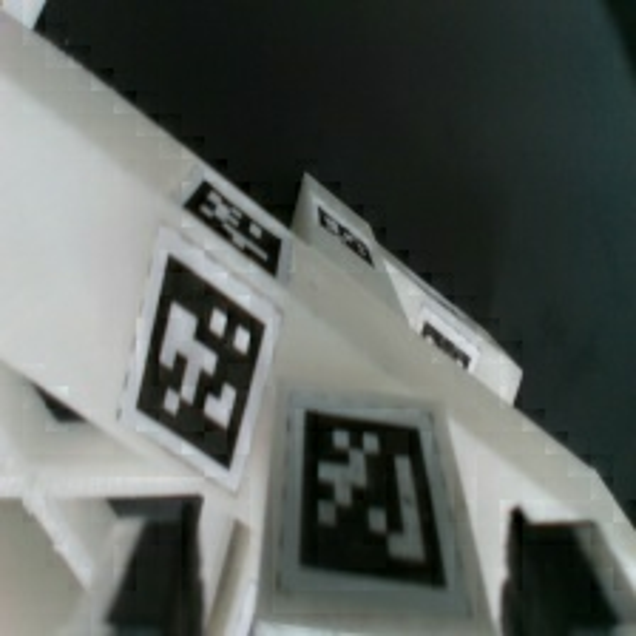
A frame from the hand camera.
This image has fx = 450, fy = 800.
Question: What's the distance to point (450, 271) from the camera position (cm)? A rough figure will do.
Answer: Roughly 20 centimetres from the viewpoint.

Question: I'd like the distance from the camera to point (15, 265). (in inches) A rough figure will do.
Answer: I'd say 4 inches.

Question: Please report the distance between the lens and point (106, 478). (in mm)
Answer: Its depth is about 124 millimetres.

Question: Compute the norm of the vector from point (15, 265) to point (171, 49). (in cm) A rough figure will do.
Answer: That's roughly 9 centimetres.

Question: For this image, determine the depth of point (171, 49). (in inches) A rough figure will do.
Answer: The camera is 7 inches from point (171, 49).

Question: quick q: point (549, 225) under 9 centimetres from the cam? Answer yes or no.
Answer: No.

